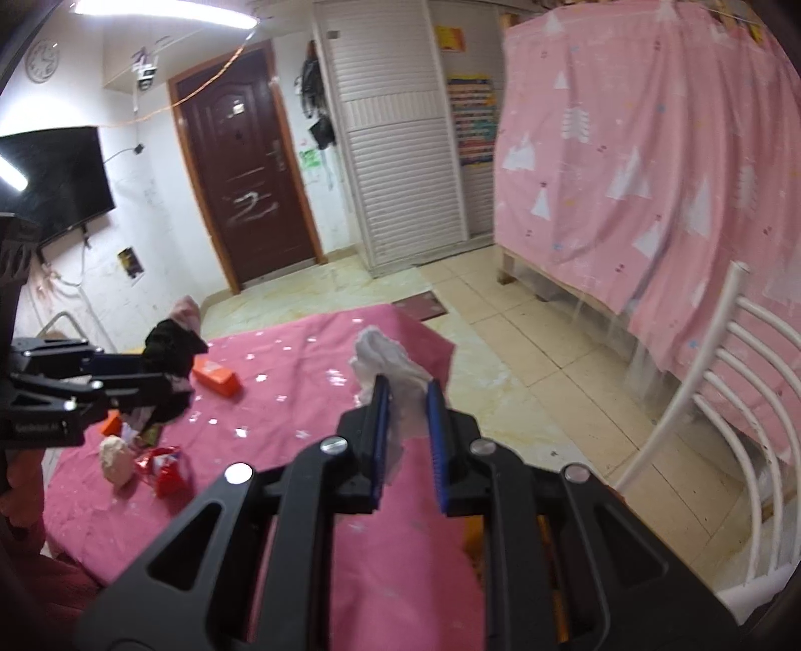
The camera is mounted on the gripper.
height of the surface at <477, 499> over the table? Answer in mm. 134
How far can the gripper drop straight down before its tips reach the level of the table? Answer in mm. 109
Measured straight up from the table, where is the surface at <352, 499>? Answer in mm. 137
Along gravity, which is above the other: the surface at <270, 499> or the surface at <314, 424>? surface at <270, 499>
